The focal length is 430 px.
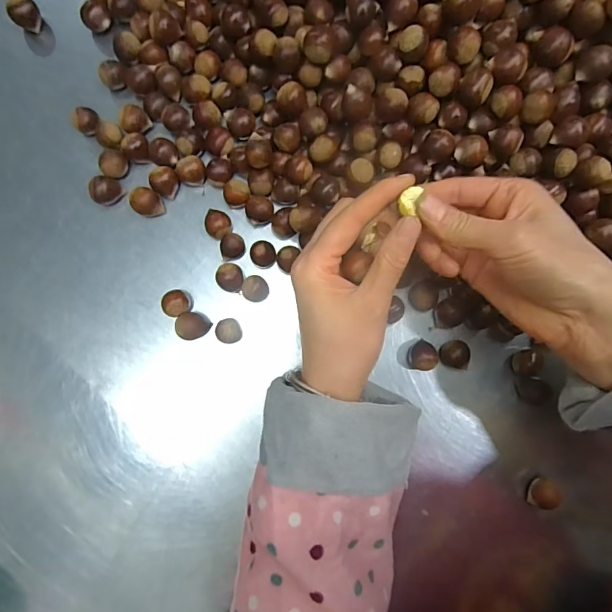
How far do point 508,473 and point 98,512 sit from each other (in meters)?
0.34

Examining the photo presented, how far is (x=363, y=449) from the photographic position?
283mm

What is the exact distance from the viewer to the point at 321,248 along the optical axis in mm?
269

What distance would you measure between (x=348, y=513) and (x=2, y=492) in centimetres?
27.6

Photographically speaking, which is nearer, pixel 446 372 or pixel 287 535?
pixel 287 535

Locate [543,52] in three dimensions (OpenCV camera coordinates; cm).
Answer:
(16.6, -17.7, 30.3)

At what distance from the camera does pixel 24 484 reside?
0.35m

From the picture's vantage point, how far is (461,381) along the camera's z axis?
36.1 centimetres

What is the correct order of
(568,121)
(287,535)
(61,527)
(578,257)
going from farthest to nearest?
(61,527)
(568,121)
(287,535)
(578,257)

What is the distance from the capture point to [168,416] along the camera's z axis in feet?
1.18

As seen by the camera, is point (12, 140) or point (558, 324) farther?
point (12, 140)

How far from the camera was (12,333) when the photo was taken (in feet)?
1.15

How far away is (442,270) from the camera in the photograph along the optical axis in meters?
0.28

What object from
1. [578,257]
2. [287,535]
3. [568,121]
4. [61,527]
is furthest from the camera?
[61,527]

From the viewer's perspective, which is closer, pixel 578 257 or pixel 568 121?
pixel 578 257

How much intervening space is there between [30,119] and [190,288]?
192mm

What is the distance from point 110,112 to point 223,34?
11.4 centimetres

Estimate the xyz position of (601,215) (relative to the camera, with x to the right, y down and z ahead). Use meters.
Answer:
(0.223, -0.068, 0.327)

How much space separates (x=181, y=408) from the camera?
1.181 ft

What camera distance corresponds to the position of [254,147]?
0.33 meters

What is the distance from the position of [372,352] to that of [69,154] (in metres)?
0.30

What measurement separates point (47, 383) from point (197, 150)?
0.23 metres

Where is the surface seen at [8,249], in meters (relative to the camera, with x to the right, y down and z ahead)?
(-0.244, -0.046, 0.356)
